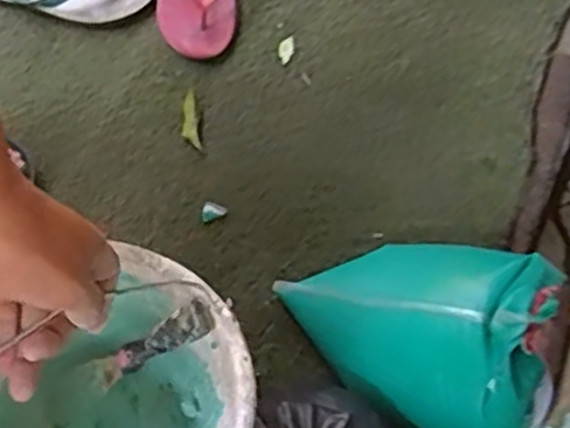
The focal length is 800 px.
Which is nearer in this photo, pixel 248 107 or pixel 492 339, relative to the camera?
pixel 492 339

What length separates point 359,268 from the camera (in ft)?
2.759

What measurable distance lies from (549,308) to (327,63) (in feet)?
1.408

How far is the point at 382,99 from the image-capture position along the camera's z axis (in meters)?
0.953

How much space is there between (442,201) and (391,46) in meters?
0.207

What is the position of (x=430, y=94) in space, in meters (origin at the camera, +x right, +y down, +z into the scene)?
(0.170, -0.141, 0.953)

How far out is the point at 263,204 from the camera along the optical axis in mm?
894

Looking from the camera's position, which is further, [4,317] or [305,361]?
[305,361]

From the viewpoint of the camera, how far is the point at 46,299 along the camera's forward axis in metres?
0.383

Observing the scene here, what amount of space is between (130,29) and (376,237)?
0.393 metres

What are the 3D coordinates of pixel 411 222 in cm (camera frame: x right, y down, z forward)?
(13.9, 1.0, 89.1)

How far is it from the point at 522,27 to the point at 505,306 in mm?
420

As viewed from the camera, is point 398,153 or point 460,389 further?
point 398,153

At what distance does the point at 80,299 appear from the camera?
0.401 m

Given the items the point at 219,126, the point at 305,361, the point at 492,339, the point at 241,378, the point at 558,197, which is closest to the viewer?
the point at 241,378

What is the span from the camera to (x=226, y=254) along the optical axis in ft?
2.872

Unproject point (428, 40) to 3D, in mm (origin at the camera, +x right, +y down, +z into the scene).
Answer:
(171, -208, 973)

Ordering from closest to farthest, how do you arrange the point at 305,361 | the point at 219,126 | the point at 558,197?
the point at 305,361, the point at 219,126, the point at 558,197

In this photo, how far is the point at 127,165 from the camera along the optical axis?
91.2 cm

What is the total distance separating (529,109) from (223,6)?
383mm

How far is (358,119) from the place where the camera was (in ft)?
3.103

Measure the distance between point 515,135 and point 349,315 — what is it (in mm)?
310

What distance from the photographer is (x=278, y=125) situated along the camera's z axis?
93.4 centimetres
